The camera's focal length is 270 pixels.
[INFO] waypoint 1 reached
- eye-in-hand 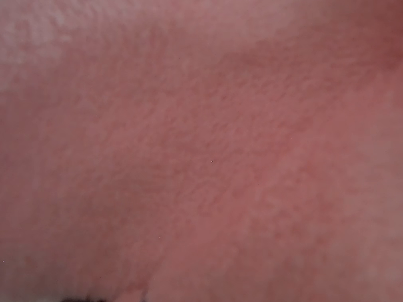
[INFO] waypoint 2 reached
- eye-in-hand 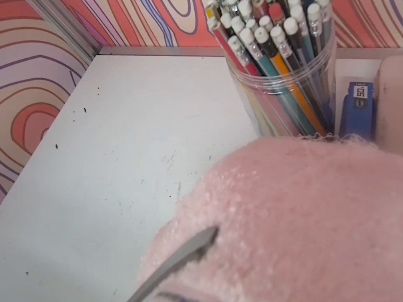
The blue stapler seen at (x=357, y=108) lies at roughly 9.9 inches from the camera.
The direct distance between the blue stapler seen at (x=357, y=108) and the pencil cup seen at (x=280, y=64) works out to 5.4 inches.
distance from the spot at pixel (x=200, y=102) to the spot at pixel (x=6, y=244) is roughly 13.4 inches
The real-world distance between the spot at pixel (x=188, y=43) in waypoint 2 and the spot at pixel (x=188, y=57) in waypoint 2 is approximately 2.0 inches.
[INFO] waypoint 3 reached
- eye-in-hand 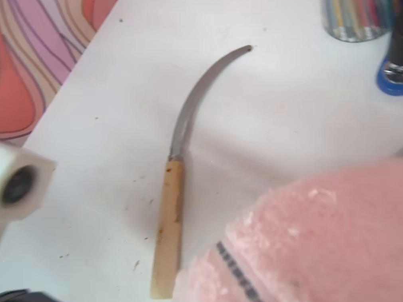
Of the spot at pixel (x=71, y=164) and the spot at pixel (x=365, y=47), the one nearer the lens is the spot at pixel (x=365, y=47).
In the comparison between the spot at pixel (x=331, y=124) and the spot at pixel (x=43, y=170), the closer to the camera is the spot at pixel (x=43, y=170).
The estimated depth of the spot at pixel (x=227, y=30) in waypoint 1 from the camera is 2.5 inches.
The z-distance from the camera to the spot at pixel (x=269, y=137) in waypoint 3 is 11.2 inches.
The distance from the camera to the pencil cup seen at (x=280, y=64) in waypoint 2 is 6.6 inches.
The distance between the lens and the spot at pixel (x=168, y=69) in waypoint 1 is 2.7 inches.
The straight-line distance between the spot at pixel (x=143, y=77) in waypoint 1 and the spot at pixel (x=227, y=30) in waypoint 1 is 0.9 inches.
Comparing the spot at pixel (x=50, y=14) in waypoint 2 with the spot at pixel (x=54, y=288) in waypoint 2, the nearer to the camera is the spot at pixel (x=54, y=288) in waypoint 2.
